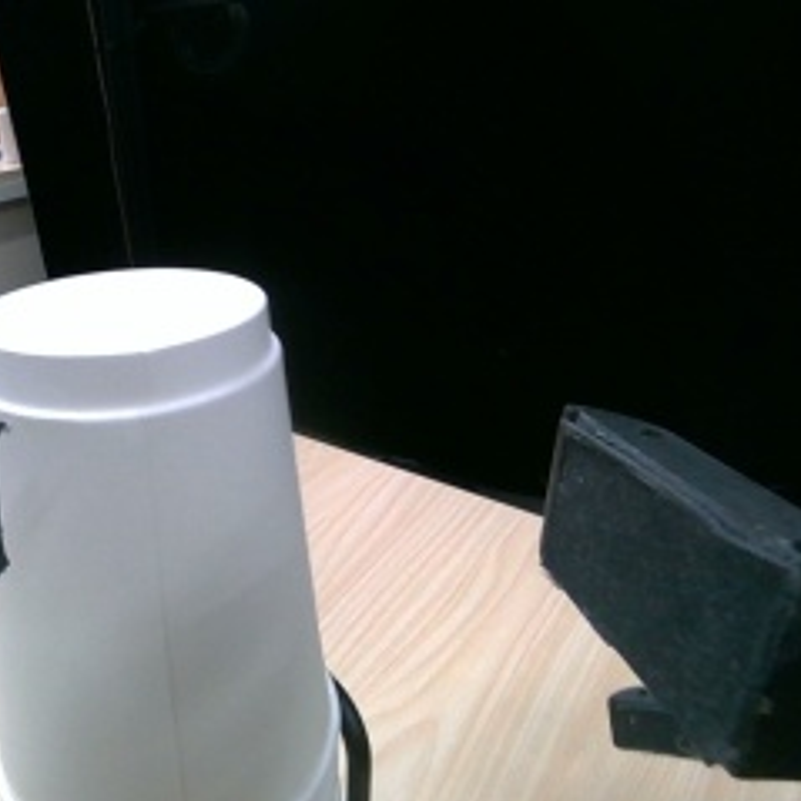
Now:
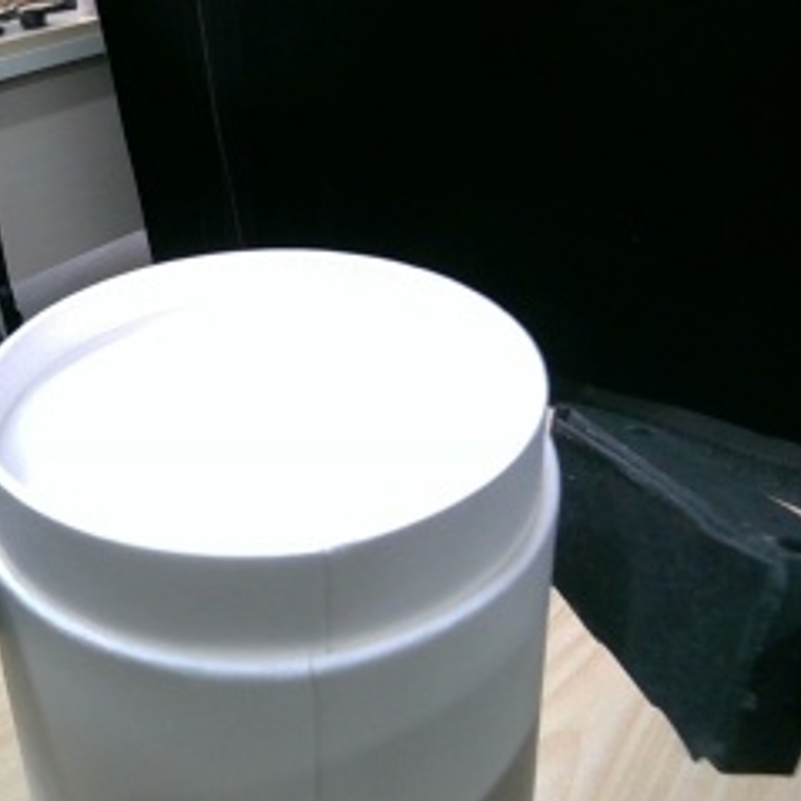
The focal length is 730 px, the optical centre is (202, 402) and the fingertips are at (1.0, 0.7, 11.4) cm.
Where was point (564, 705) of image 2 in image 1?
[426, 700]
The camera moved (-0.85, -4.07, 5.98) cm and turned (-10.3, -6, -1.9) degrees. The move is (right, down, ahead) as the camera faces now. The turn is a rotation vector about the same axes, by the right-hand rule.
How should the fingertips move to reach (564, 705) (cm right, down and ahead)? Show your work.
Same point in image 1: (426, 700)
Lens distortion: small
Corrected for the turn = (426, 700) rotated by (10.3, 6, 1.9) degrees = (490, 572)
Shift in y = 572 - 705 = -133 px
Pixels from centre = 572 - 402 = 170 px
Depth = (focal length × move down - pixels from centre × move ahead) / shift = (730 × (-4.07) - 170 × 5.98) / (-133) = (-2971.1 - 1016.6) / (-133) = -3987.7 / (-133) = 30.0 cm
Right of the camera ≈ 15.0 cm
Down from the camera ≈ 12.6 cm
Offset = (right, down, depth) - fingertips = (15.0, 12.6, 30.0) - (1.0, 0.7, 11.4) = (14.0, 11.9, 18.6) cm
Is that point where the fingertips would close? no
